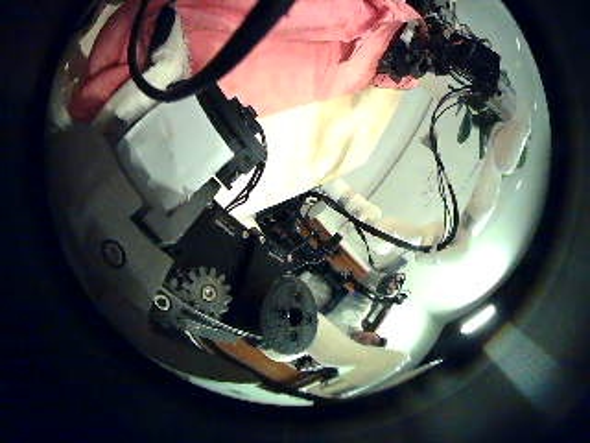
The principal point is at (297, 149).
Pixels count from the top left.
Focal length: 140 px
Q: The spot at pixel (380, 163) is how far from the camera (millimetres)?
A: 1188
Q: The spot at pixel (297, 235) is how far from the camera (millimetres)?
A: 844
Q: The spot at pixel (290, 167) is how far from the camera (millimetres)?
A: 345
